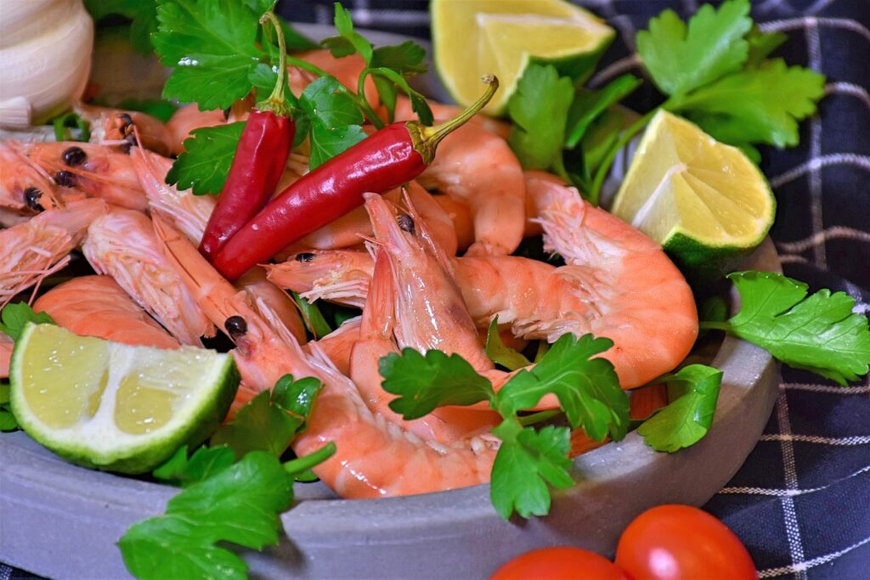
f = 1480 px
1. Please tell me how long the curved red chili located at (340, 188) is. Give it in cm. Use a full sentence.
The estimate for the length of the curved red chili located at (340, 188) is 8.3 centimeters.
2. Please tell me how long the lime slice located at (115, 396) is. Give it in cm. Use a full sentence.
The estimate for the length of the lime slice located at (115, 396) is 4.6 centimeters.
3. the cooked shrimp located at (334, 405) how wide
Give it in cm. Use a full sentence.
A gripper closing on the cooked shrimp located at (334, 405) needs an opening of about 2.0 centimeters.
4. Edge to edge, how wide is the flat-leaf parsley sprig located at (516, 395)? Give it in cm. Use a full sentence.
The breadth of the flat-leaf parsley sprig located at (516, 395) is about 5.2 centimeters.
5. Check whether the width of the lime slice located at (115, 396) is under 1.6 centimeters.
No.
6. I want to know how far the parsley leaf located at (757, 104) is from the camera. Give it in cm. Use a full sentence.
The range from the camera to the parsley leaf located at (757, 104) is 43.5 centimeters.
